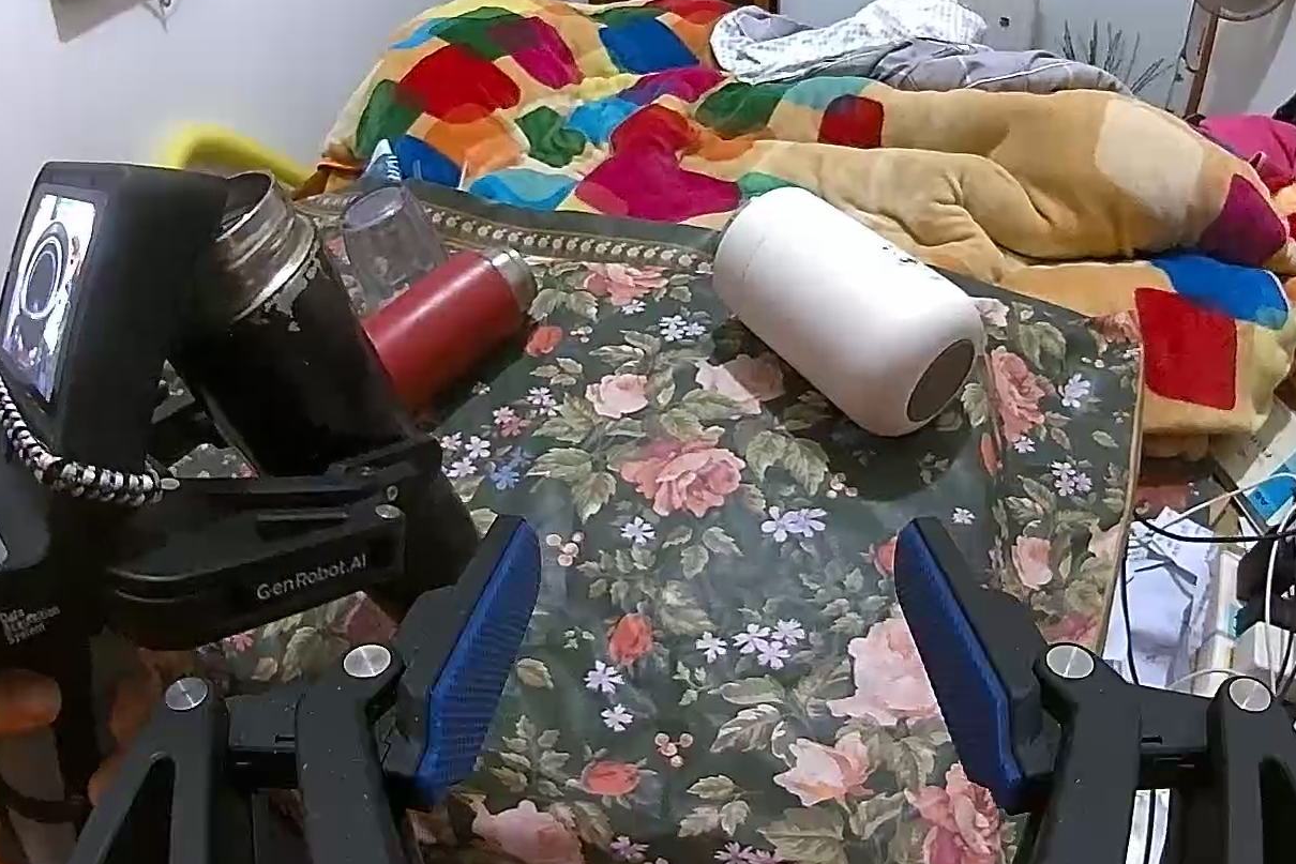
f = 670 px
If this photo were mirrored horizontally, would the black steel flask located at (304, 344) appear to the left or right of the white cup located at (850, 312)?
Right
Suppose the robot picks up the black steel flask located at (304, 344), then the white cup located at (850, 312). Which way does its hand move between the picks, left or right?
Right
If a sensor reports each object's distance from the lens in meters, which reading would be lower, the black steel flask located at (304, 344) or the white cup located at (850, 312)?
The black steel flask
